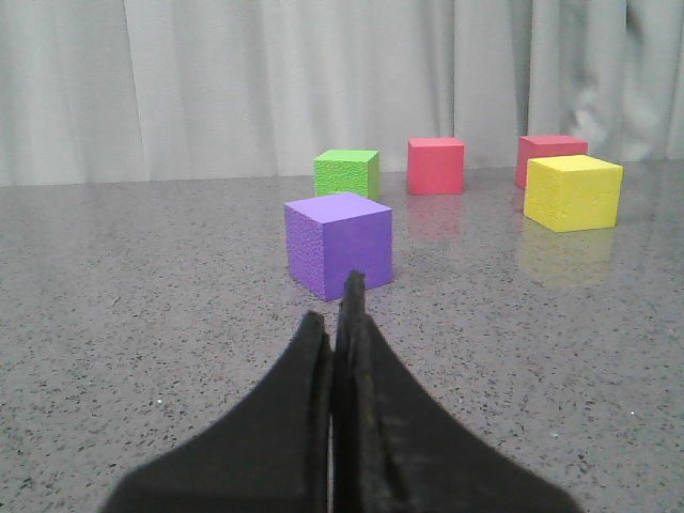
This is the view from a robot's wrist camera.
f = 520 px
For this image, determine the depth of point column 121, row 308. 37.3 centimetres.
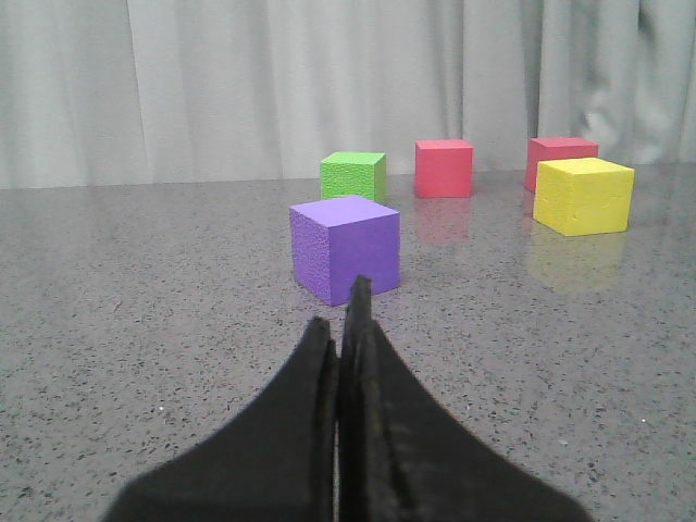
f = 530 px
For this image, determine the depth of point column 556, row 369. 29.4 centimetres.
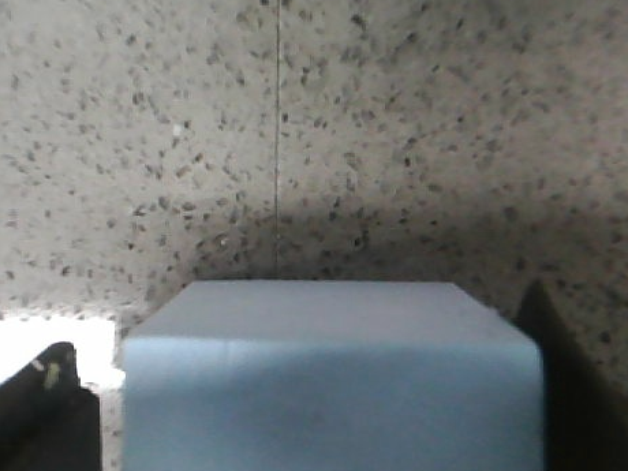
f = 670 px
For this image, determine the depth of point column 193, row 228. 15.3 centimetres.
